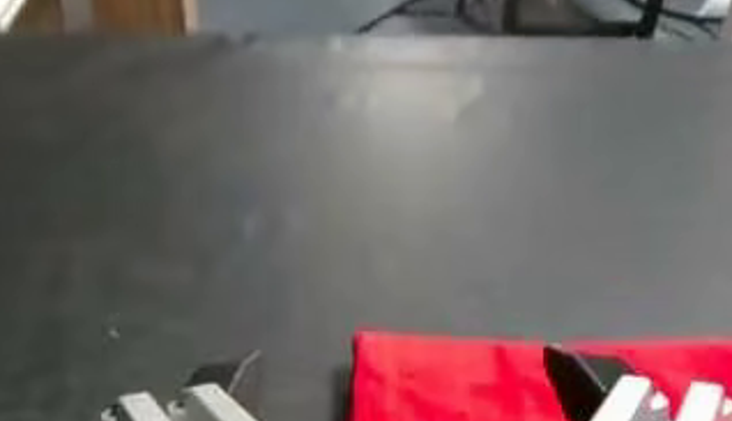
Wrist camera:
For this image, is the camera closer to the spot at pixel (486, 369) or not, when compared with the spot at pixel (219, 224)? Return a boolean. Answer: true
What's the camera depth reading for the spot at pixel (169, 304)? Answer in centimetres. Answer: approx. 33 cm
Between the spot at pixel (272, 343) and the spot at pixel (477, 21), which is nearer the lens? Answer: the spot at pixel (272, 343)
the spot at pixel (413, 263) vs the spot at pixel (611, 8), which is further away Answer: the spot at pixel (611, 8)
